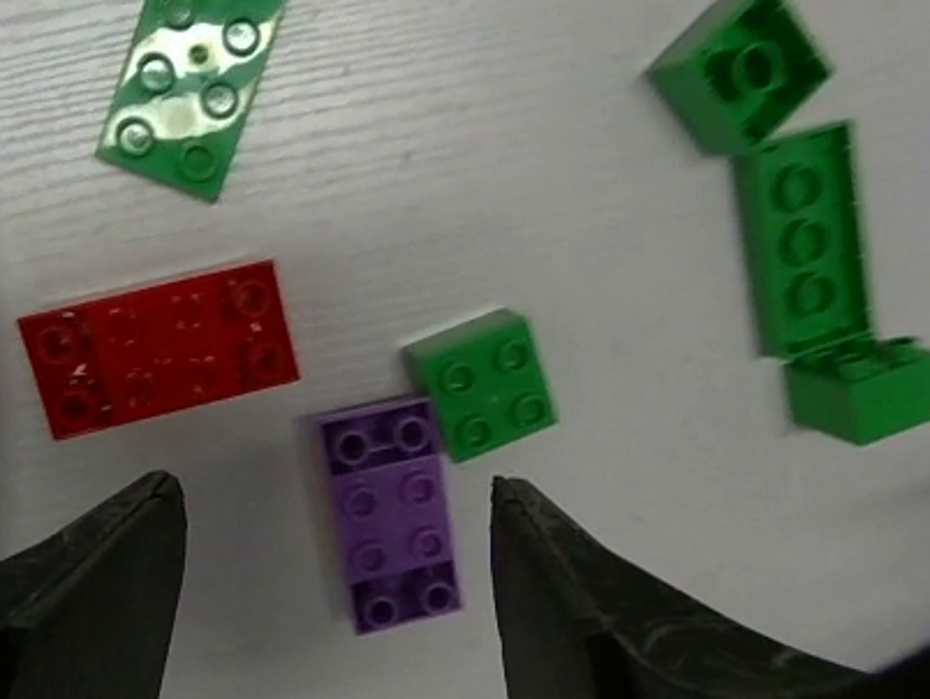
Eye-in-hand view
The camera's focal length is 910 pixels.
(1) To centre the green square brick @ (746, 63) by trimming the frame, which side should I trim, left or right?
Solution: left
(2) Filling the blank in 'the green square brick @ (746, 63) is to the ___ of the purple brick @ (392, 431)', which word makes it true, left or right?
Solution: right
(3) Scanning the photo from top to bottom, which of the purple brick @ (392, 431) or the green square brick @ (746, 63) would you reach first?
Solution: the green square brick
